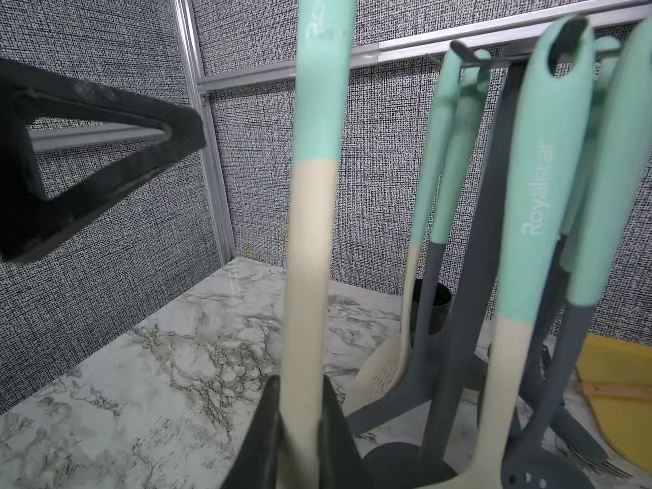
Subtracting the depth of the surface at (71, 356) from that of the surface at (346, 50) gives -19.2 inches.
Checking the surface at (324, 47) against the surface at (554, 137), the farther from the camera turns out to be the surface at (554, 137).
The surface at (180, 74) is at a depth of 26.3 inches.
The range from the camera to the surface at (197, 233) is 31.7 inches.
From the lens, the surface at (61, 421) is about 16.1 inches away.
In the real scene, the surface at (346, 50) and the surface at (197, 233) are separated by 33.1 inches, point to point.
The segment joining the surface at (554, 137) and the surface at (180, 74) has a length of 32.2 inches.
